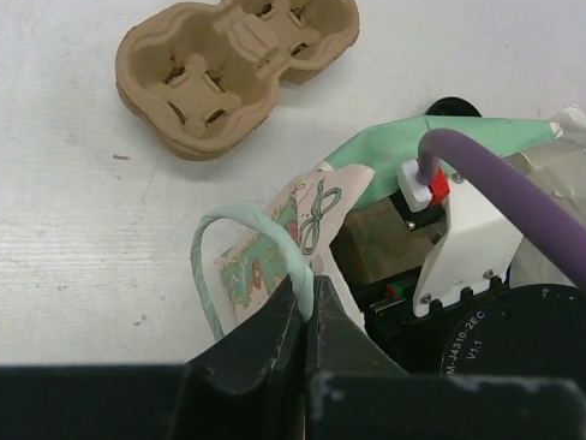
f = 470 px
Give me the depth of pixel 292,172.
A. 4.5 cm
B. 43.7 cm
C. 9.7 cm
D. 20.6 cm
B
Give me the depth of pixel 461,31.
A. 54.6 cm
B. 95.3 cm
A
Give me the depth of pixel 251,340.
A. 9.1 cm
B. 4.3 cm
A
Give me the depth of pixel 524,54.
A. 118.1 cm
B. 242.1 cm
C. 57.6 cm
D. 28.1 cm
C
Give me the depth of pixel 306,147.
A. 44.6 cm
B. 21.5 cm
A
Give me the depth of pixel 387,22.
A. 51.0 cm
B. 97.8 cm
A
How far into the scene is pixel 374,308, counting from the camera?
A. 8.6 cm
B. 36.6 cm
C. 22.6 cm
D. 13.9 cm
C
